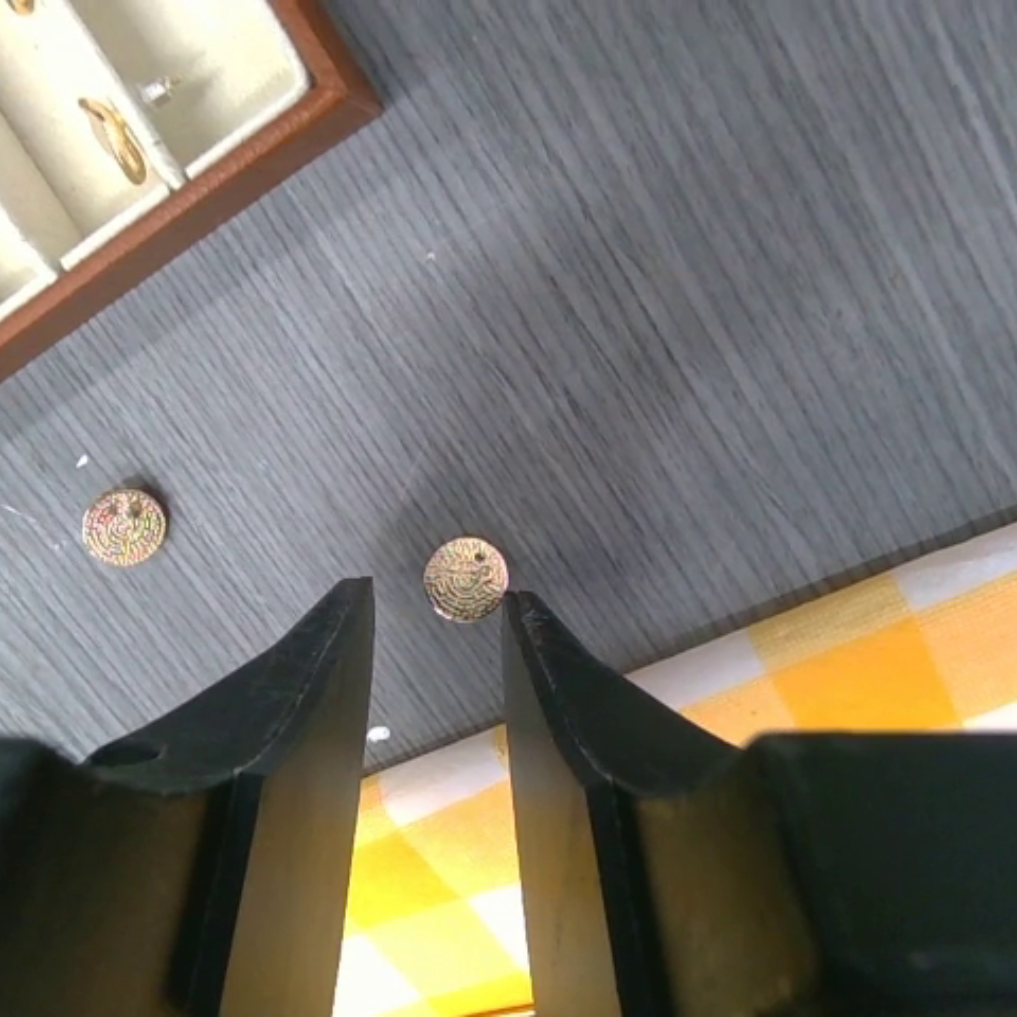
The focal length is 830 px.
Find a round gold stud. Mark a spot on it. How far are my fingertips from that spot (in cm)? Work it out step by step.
Where the fingertips would meet: at (432, 608), depth ≈ 14.9 cm
Round gold stud: at (467, 577), depth ≈ 15.5 cm
Ahead = object depth − fingertip depth = 15.5 − 14.9 = 0.6 cm
Right of the fingertips ≈ 0.6 cm
Down from the fingertips ≈ -0.5 cm
Total distance = √(ahead² + right² + down²) = √(0.6² + 0.6² + (-0.5)²) = 1.0 cm
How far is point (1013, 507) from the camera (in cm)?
14.1
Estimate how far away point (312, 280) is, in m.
0.143
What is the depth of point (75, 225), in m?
0.139
